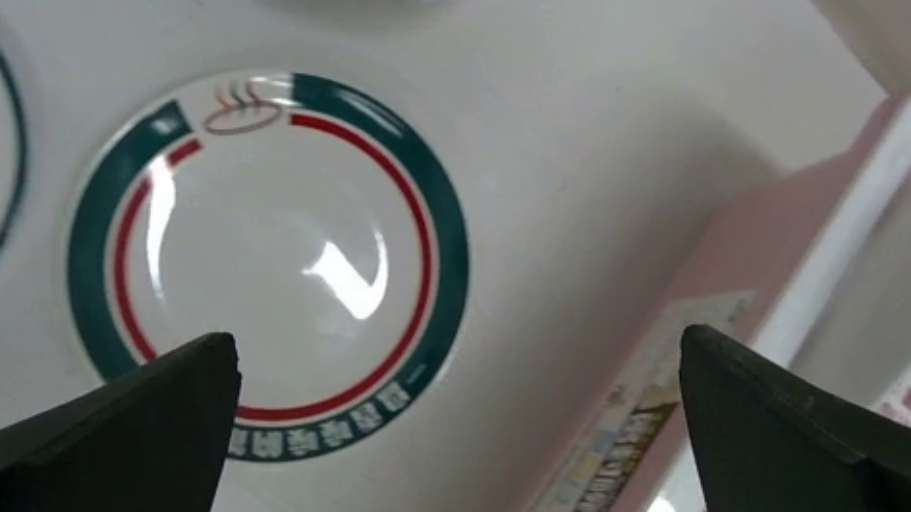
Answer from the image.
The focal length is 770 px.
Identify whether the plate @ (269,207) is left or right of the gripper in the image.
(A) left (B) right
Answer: (A) left
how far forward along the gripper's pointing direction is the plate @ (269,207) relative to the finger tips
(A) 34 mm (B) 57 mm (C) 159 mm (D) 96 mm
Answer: (C) 159 mm
